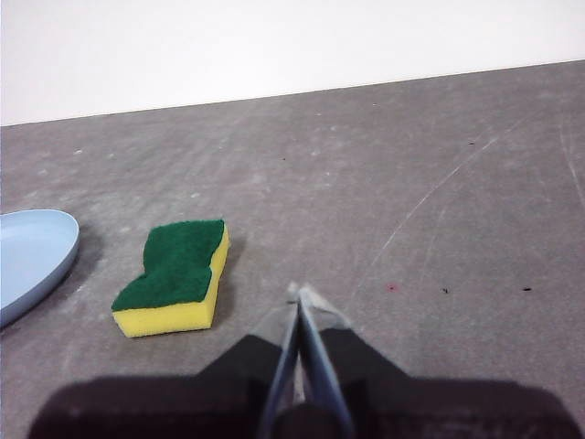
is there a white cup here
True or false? False
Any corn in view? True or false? False
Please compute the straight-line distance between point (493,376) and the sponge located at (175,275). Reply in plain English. distance from point (493,376) to the sponge located at (175,275) is roughly 22.0 cm
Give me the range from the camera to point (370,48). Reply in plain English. From the lens, point (370,48) is about 71.9 cm away.
